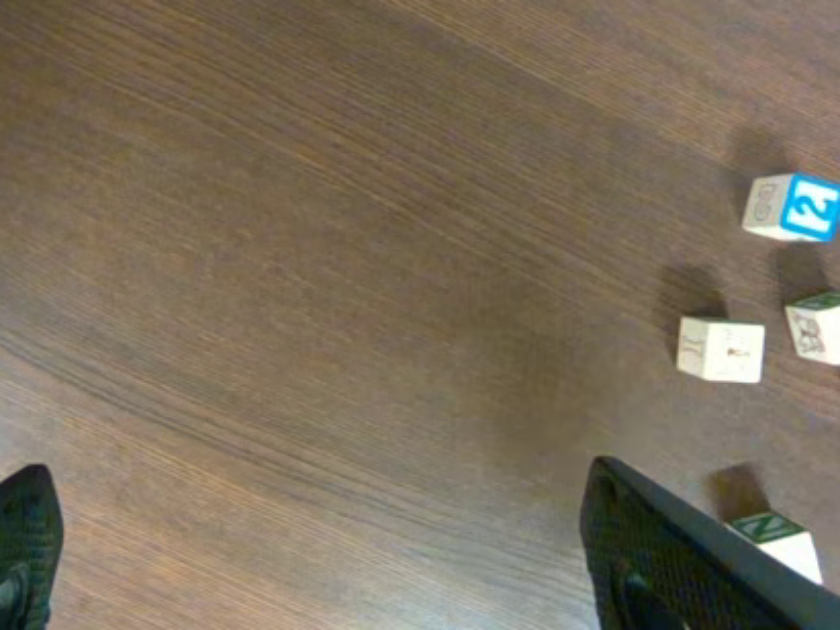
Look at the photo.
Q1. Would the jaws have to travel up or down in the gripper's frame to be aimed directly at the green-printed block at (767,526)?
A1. down

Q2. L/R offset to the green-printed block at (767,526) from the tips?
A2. right 246 mm

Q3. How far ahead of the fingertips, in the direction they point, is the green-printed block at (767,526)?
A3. about 195 mm

